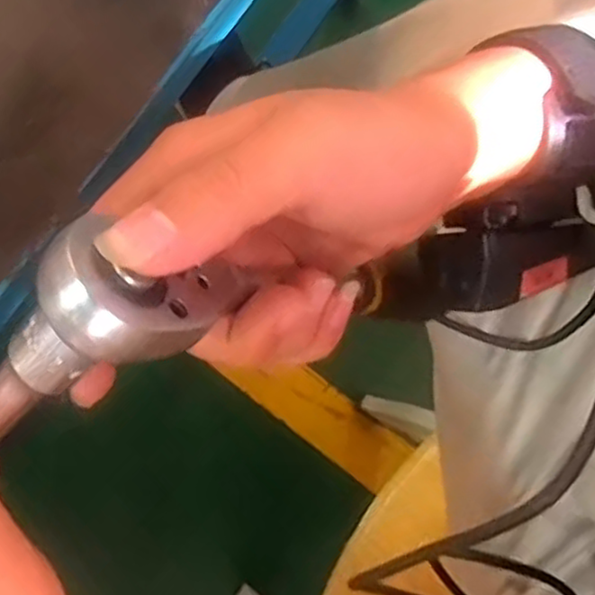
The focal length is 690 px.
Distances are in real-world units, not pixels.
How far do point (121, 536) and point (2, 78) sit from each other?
800mm

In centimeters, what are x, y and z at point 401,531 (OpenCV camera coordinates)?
(6.8, 16.8, 59.1)

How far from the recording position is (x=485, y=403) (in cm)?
44.3

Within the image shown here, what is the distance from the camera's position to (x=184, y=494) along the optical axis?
1017mm

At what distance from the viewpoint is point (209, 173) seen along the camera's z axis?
0.596 ft

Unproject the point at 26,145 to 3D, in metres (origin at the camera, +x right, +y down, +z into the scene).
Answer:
(-0.136, -0.075, 0.322)

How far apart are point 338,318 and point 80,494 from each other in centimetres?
83.3

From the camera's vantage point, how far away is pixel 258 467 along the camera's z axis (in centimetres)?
102.9

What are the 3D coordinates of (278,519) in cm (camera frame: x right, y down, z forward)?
(-4.0, 29.2, 103.2)

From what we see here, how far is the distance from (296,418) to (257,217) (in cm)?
85.4

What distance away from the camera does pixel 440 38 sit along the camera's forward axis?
377 mm

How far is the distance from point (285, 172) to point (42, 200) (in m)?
0.18

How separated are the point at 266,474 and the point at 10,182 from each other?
77.2cm

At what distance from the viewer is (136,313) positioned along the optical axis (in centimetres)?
17.4

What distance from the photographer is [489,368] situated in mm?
428

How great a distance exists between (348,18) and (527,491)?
85.9cm

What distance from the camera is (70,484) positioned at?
0.97m

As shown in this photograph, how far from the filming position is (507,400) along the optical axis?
429 millimetres
